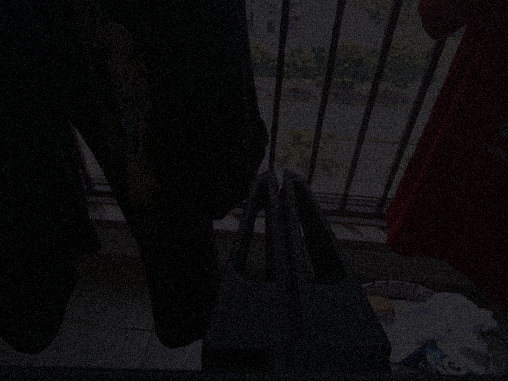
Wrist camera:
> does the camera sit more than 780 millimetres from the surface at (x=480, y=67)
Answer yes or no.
no
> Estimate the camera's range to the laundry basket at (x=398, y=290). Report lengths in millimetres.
977 millimetres
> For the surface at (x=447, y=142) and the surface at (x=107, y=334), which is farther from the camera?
the surface at (x=107, y=334)
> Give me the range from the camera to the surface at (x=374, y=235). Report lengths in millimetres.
1196 millimetres
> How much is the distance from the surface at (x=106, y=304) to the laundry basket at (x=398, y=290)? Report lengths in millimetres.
1025 millimetres
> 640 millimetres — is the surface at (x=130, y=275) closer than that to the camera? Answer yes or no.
no
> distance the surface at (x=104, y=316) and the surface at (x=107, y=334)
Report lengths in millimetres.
71 millimetres
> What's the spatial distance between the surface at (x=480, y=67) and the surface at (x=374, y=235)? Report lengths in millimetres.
792 millimetres
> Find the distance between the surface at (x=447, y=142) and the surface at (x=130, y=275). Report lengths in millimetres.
1231 millimetres
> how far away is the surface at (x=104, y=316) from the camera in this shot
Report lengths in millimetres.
1241 millimetres
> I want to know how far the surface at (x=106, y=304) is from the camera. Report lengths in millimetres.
1275 millimetres
